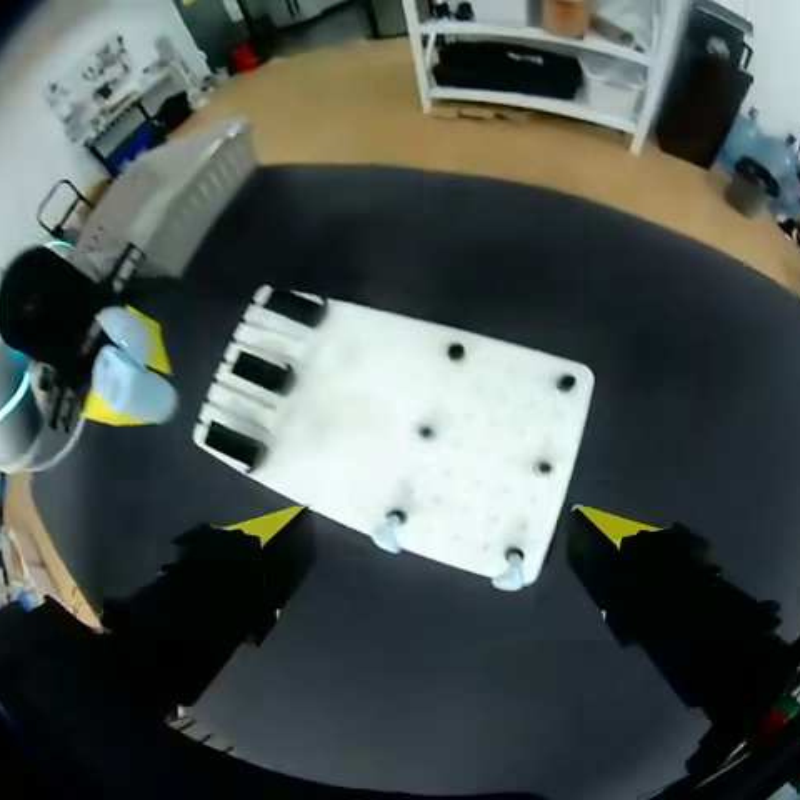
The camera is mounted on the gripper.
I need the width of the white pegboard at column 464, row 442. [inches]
Something like 6.2 in.
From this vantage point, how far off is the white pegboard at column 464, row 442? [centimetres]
Roughly 23.7 cm from the viewpoint.
